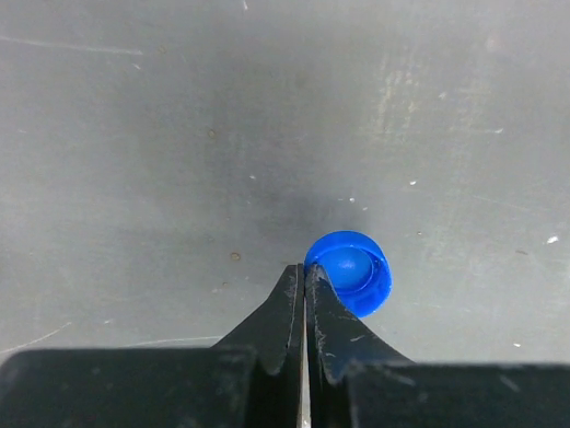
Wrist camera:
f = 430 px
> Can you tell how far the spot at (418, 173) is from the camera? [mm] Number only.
157
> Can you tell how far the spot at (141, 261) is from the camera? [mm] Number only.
180
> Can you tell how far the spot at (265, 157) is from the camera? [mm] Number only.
158
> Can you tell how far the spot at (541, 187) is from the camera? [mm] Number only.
157
